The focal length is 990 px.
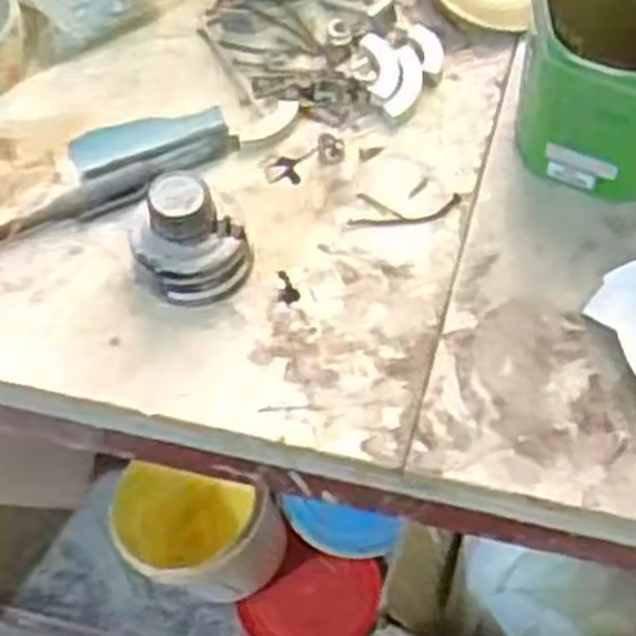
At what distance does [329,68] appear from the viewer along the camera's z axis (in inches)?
24.09

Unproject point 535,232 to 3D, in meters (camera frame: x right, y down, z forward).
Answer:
(0.119, -0.046, 0.542)

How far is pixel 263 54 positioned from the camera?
2.042ft

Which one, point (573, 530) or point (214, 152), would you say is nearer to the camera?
point (573, 530)

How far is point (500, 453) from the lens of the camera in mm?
474

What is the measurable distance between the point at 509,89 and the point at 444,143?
57 mm

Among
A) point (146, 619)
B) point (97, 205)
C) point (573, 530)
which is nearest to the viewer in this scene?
point (573, 530)

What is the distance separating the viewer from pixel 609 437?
47.4 centimetres

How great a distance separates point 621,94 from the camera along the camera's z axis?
1.593 ft

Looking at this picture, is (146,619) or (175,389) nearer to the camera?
(175,389)

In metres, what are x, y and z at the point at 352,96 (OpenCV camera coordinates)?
(0.021, -0.129, 0.598)

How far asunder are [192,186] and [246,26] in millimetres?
176

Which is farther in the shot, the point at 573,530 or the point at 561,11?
the point at 561,11

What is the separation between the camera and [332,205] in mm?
565

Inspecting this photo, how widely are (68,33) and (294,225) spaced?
0.191 meters

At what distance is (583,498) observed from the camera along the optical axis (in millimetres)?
458

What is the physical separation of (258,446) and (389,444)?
0.068m

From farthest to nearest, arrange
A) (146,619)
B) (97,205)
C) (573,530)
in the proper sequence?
(146,619), (97,205), (573,530)

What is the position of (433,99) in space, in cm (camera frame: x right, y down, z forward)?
(7.0, -12.9, 60.2)

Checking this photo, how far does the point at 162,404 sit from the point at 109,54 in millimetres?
245

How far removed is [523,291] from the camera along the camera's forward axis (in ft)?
1.712

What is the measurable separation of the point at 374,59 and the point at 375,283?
0.510ft

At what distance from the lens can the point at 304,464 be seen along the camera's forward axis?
1.628 ft
